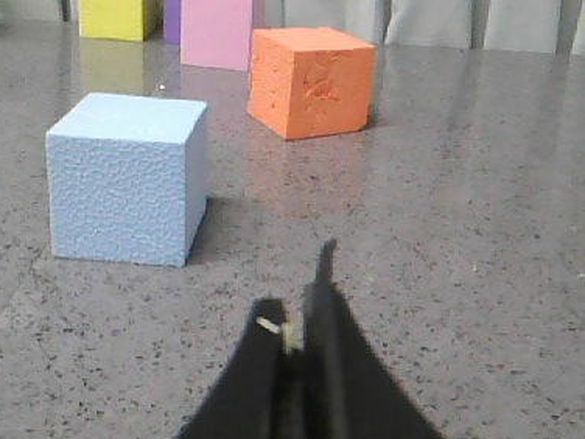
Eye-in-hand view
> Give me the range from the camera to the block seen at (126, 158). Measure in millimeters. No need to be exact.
approximately 327 millimetres
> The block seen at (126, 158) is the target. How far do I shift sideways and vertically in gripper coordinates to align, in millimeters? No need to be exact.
left 73 millimetres and down 49 millimetres
